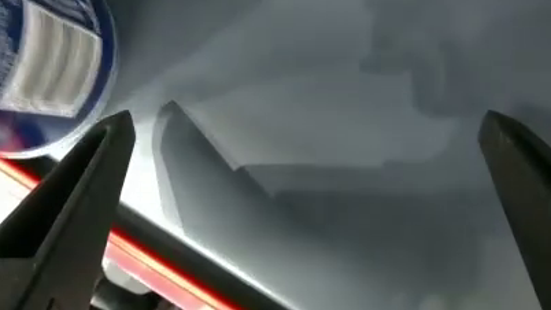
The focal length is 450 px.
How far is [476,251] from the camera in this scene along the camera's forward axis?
147 millimetres

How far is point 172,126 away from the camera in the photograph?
0.150 meters

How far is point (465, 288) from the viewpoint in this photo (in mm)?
146

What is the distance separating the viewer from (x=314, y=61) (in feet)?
0.491

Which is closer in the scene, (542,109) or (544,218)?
(544,218)

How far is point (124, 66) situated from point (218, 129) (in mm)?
39

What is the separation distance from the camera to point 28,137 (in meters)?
0.128

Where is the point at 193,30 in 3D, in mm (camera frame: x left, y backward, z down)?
(27, -151, -41)

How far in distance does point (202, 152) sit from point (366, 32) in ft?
0.222

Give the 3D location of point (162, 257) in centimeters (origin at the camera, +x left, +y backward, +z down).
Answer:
(3.8, -15.2, 3.4)

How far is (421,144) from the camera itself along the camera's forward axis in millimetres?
148

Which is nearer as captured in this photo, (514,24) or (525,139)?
(525,139)

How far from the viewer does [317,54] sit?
0.150 m

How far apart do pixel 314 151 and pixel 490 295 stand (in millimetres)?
72

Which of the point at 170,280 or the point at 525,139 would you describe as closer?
the point at 525,139

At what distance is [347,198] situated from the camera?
0.148 metres

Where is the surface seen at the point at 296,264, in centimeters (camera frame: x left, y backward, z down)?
(-0.7, -14.7, 3.5)

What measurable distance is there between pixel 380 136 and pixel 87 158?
0.293 feet

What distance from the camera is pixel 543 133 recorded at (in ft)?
0.485

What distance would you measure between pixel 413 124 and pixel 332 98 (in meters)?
0.028

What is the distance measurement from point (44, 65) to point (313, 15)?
0.273 feet
